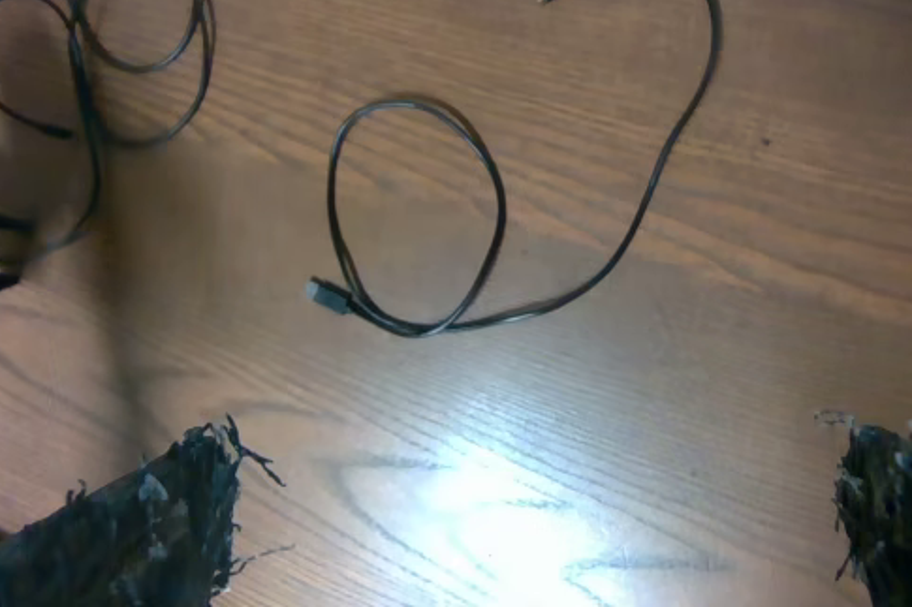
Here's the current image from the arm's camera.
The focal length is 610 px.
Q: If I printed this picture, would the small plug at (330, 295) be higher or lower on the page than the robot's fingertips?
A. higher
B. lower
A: A.
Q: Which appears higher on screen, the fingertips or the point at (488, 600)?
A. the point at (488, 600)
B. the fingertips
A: B.
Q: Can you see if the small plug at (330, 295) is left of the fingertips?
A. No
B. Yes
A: B.
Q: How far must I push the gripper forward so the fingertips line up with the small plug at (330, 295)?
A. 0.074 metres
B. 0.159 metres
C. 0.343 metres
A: C.
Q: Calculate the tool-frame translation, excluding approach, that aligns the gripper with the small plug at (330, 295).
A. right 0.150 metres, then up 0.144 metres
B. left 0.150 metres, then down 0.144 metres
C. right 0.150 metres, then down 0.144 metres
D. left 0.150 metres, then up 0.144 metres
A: B.
